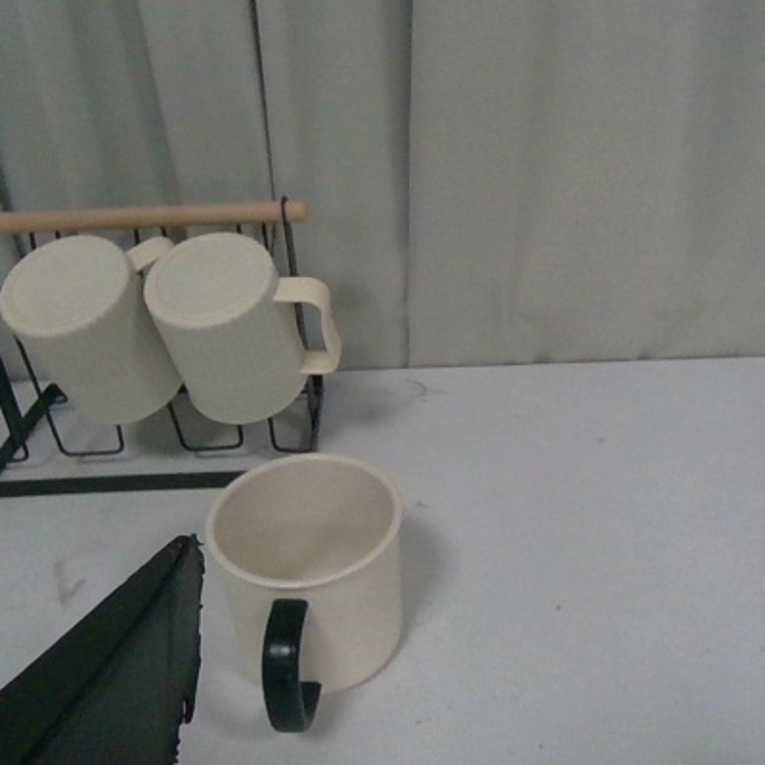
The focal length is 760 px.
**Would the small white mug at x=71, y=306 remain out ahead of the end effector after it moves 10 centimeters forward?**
yep

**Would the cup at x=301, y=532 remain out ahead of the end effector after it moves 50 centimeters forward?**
nope

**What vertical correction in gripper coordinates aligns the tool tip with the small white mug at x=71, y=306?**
Move the gripper 11.3 centimeters down.

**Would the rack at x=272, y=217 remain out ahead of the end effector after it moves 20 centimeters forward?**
yep

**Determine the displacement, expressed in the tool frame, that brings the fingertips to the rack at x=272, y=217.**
Go 10.3 centimeters to the left, 9.0 centimeters down and 39.3 centimeters forward.

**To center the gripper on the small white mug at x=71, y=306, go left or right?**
Left!

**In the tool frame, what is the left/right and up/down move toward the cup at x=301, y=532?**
The in-plane displacement from the gripper axis to the cup at x=301, y=532 amounts to 7.6 centimeters to the left and 22.5 centimeters down.

